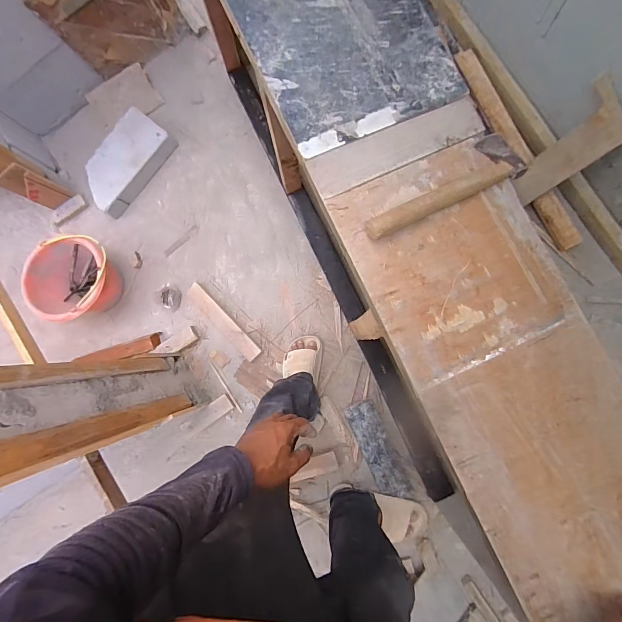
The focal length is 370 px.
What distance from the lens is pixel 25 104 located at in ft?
4.277

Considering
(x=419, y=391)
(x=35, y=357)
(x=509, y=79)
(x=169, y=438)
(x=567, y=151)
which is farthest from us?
(x=169, y=438)

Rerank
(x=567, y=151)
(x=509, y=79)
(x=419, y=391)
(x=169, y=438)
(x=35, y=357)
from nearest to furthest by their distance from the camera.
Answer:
(x=419, y=391)
(x=35, y=357)
(x=567, y=151)
(x=509, y=79)
(x=169, y=438)

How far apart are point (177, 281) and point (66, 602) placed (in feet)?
3.922

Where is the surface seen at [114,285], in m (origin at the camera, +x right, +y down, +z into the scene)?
(-0.748, -0.099, 1.391)

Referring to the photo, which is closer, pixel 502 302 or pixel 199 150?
pixel 502 302

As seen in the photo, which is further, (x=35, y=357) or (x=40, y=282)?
(x=40, y=282)

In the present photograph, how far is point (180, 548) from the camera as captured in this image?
13.93 inches

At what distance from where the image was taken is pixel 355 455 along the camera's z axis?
3.867 feet

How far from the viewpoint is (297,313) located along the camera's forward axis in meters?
1.284

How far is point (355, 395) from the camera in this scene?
120.6 centimetres

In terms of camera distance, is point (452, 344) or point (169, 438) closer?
point (452, 344)

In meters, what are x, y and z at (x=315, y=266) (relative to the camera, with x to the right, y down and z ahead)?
(0.014, -0.154, 1.271)

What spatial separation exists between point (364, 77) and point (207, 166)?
33.82 inches

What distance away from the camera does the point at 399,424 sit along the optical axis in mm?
1167

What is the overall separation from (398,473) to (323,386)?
1.164ft

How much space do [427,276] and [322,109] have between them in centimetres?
37.0

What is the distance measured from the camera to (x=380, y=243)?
2.094 ft

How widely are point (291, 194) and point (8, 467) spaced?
1024mm

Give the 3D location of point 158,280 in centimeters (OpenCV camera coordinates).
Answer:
(-56.7, -11.3, 136.0)

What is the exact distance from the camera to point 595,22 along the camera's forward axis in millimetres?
924

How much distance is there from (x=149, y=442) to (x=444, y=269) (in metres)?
1.211

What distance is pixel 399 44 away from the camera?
0.703 meters
